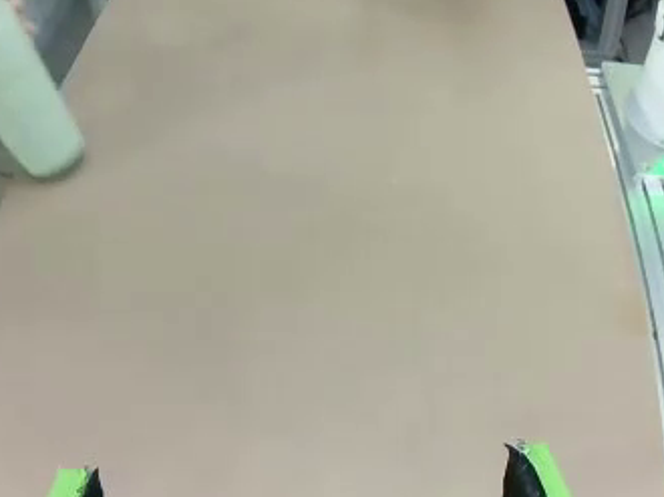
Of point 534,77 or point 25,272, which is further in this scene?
point 534,77

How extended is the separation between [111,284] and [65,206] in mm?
116

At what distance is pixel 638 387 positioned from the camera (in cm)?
54.3

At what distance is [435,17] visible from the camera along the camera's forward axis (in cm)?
87.7

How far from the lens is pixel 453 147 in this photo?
2.355 ft

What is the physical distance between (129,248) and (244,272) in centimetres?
10.9

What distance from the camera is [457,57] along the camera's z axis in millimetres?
821

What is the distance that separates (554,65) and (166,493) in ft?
2.072

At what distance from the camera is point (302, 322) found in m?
0.583

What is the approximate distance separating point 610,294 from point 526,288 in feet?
0.252

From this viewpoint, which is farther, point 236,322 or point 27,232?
point 27,232

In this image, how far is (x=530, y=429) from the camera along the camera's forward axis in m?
0.522

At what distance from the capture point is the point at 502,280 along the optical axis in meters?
0.612

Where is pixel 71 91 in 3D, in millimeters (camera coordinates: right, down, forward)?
(-298, -184, 793)

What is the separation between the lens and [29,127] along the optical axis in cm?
63.0

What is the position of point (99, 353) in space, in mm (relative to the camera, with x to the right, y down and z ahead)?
(-186, 85, 562)

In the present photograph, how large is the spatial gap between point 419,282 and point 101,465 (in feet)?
0.967

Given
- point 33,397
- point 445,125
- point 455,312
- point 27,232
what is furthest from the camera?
point 445,125

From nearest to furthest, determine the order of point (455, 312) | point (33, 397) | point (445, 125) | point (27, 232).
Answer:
1. point (33, 397)
2. point (455, 312)
3. point (27, 232)
4. point (445, 125)

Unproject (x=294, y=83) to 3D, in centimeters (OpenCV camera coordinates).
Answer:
(-3.9, -18.1, 78.8)

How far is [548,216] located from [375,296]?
189mm

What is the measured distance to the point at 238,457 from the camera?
506 mm

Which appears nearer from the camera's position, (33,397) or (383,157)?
(33,397)
